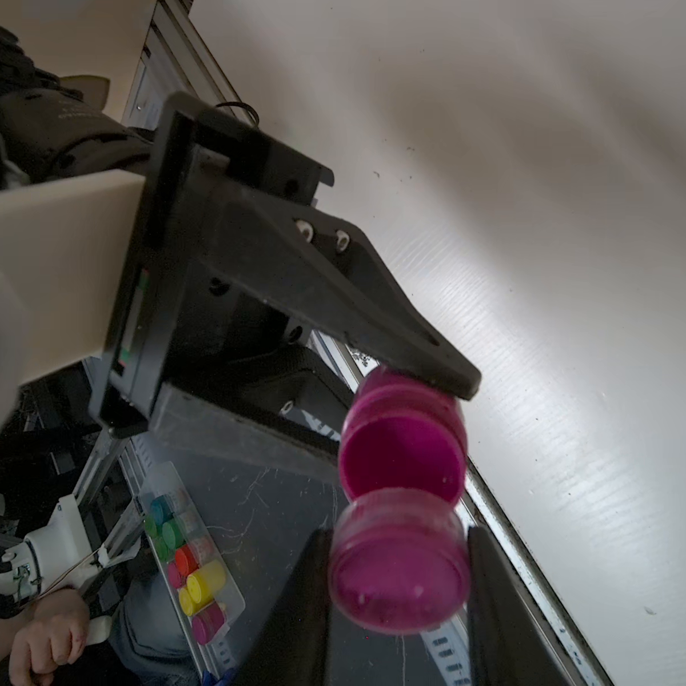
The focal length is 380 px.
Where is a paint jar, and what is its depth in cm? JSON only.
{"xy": [397, 570], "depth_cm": 8.3}
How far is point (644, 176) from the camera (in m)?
0.211
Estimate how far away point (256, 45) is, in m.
0.363
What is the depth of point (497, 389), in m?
0.269
